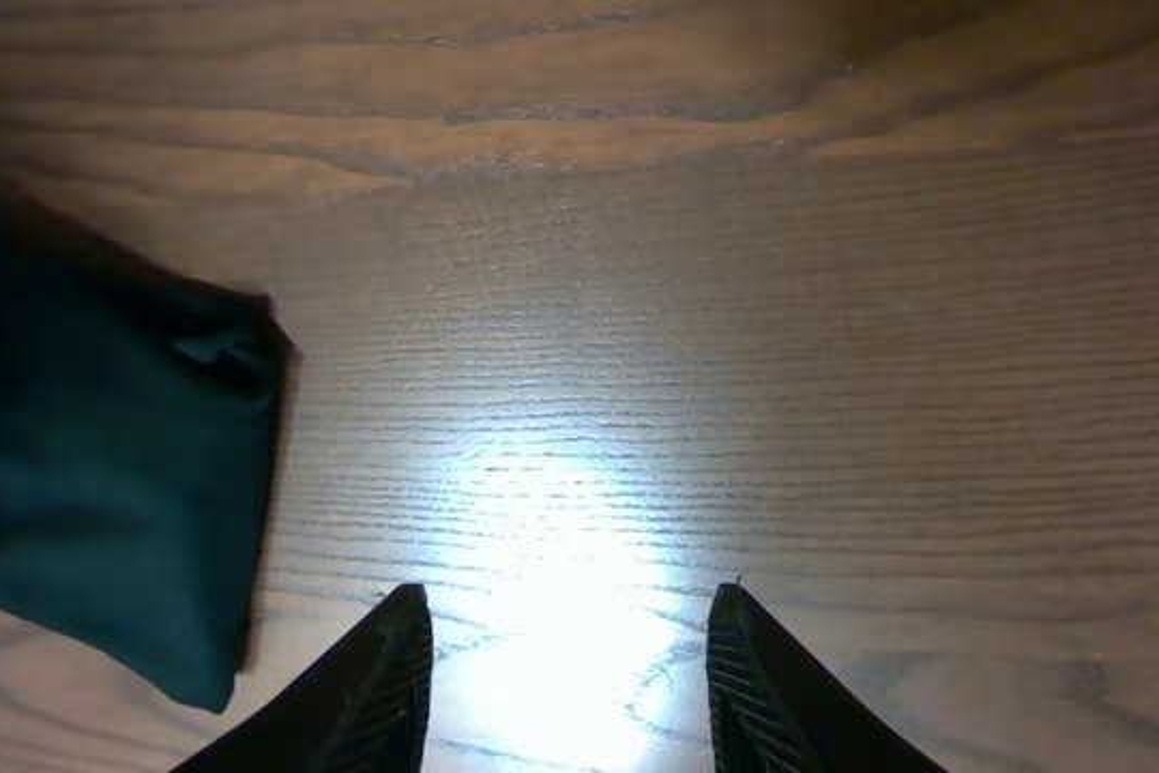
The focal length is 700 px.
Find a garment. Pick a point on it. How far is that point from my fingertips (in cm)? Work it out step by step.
Where the fingertips would meet: pixel (569, 639), depth: about 9.5 cm
Garment: pixel (65, 449), depth: about 27.5 cm
Forward = object depth - fingertip depth = 27.5 - 9.5 = 18.0 cm
Right of the fingertips: about -20.2 cm
Down from the fingertips: about -0.8 cm
Total distance = sqrt(forward^2 + right^2 + down^2) = sqrt(18.0^2 + (-20.2)^2 + (-0.8)^2) = 27.1 cm
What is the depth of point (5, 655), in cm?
34.4
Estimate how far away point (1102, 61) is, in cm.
20.7
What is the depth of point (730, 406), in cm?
25.1
